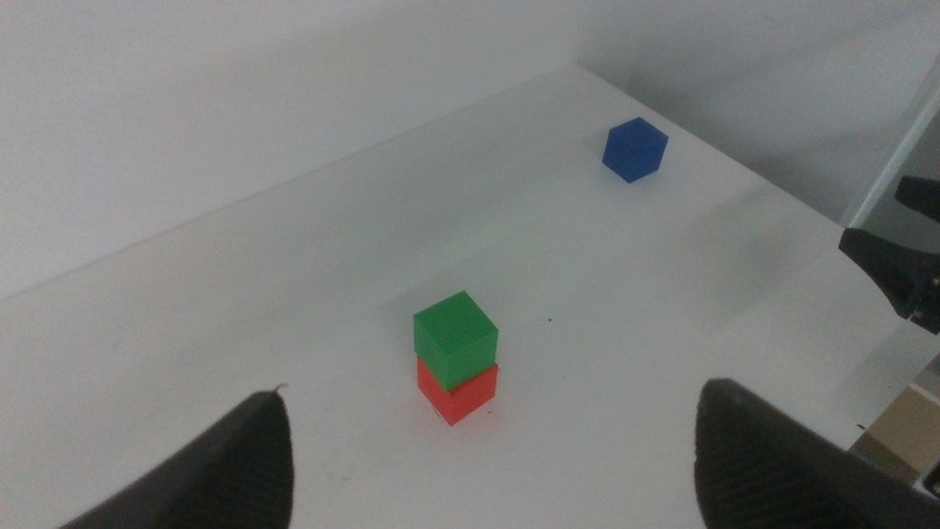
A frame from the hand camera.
Pushing the green cube near (456,331) to the blue cube near (635,149) moves it, in depth from the camera, farther
The blue cube near (635,149), compared to the green cube near (456,331), appears on the right side in the image.
In image terms, the vertical direction the green cube near (456,331) must move to reach the blue cube near (635,149) is up.
